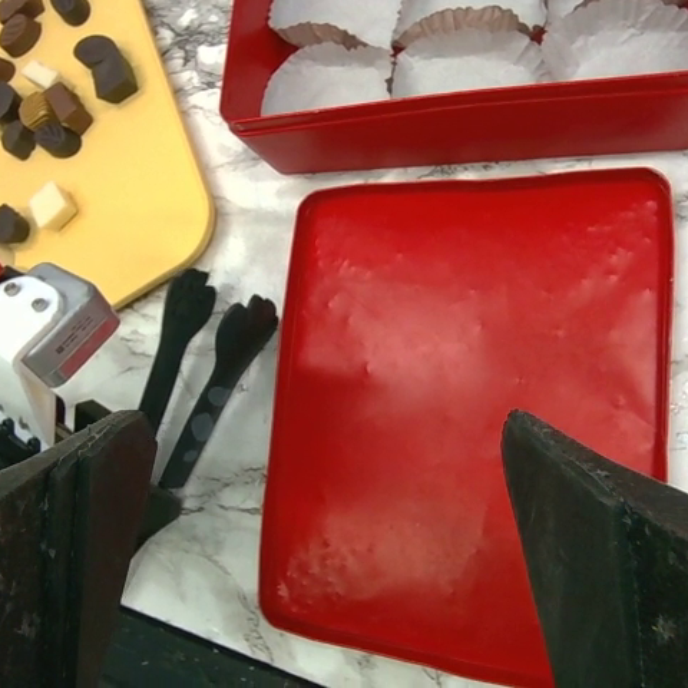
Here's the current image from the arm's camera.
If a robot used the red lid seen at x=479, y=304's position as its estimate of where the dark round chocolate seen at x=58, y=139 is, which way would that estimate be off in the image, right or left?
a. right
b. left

a

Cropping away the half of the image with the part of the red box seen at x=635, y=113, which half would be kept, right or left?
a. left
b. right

a

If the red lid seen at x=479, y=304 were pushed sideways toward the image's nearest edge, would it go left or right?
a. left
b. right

b

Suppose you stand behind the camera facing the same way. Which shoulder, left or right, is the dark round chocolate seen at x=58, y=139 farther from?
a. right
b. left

a

